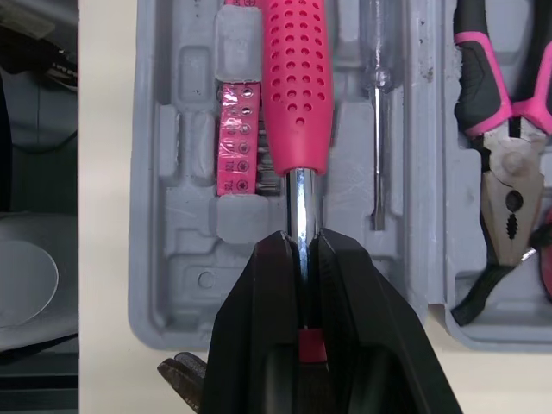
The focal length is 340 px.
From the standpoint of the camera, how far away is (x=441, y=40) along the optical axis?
0.142 meters

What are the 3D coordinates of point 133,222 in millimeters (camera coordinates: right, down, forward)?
(-58, 5, 136)

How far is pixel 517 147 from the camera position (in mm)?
144

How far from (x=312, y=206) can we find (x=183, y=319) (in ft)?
0.261

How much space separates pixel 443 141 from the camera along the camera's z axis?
14.2cm

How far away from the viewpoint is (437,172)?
141 millimetres

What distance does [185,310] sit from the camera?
0.469 feet

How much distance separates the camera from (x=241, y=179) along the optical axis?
0.457 feet

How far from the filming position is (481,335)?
0.139m

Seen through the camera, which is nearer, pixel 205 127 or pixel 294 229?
pixel 294 229

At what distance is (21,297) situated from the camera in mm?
217

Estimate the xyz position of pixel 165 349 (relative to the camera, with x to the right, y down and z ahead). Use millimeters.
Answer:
(-44, 55, 133)

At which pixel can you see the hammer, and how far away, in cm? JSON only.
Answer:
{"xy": [295, 85], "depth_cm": 10.2}

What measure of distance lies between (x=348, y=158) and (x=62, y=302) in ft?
0.734

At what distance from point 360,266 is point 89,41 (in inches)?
6.32

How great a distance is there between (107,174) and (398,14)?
14.7cm

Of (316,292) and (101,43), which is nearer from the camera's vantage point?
(316,292)
